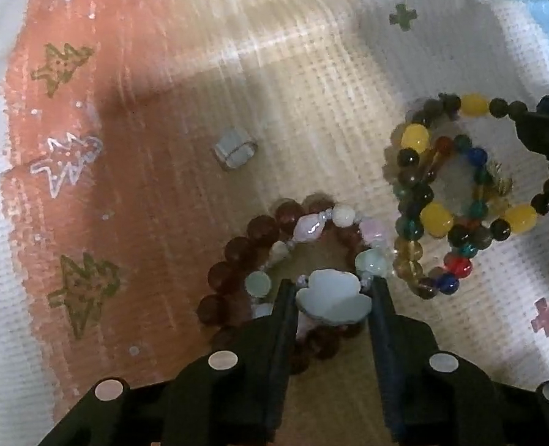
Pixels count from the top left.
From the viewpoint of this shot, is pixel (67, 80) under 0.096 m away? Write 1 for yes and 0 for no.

0

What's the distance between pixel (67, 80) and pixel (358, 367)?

0.206 m

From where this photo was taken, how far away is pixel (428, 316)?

0.143 m

